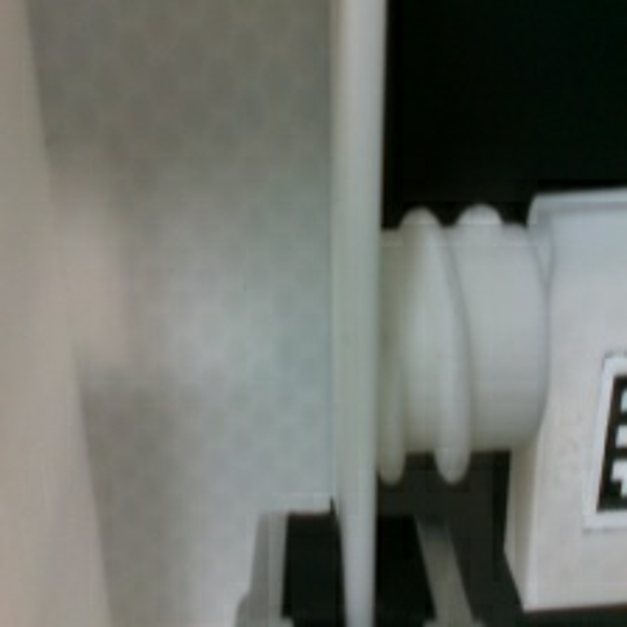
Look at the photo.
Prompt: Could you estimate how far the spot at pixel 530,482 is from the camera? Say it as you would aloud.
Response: ten centimetres

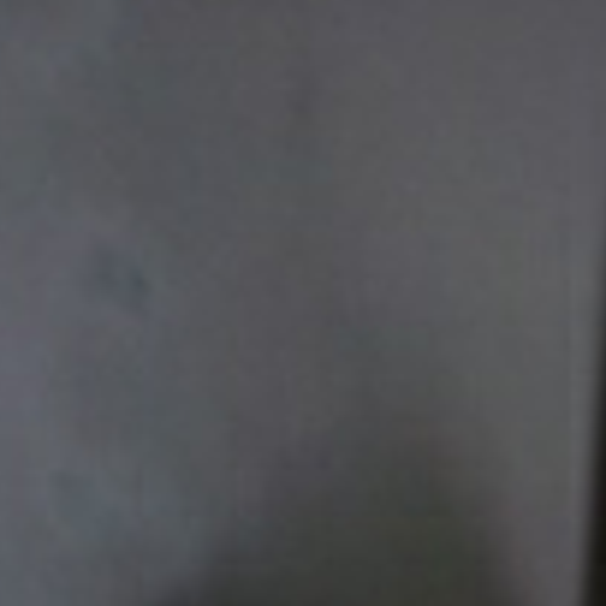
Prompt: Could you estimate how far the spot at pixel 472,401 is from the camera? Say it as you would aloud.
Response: twenty-one centimetres

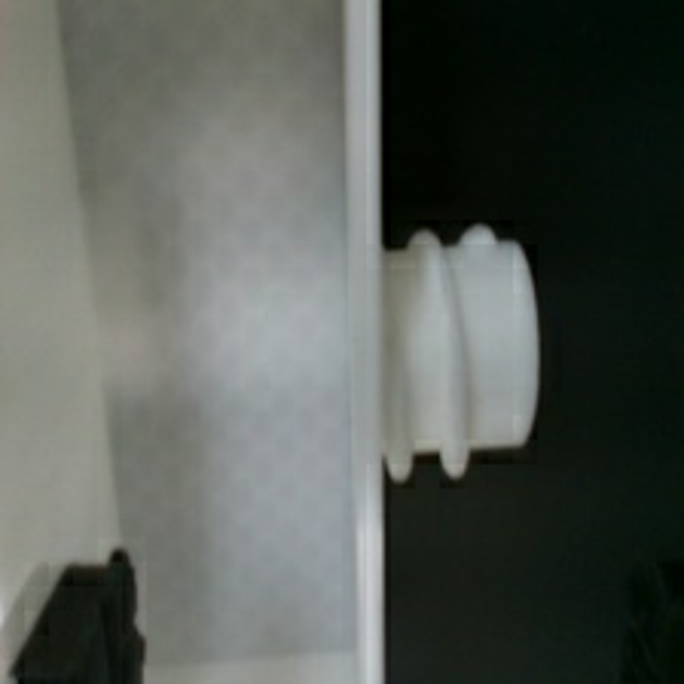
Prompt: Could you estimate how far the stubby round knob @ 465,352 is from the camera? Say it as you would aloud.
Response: eight centimetres

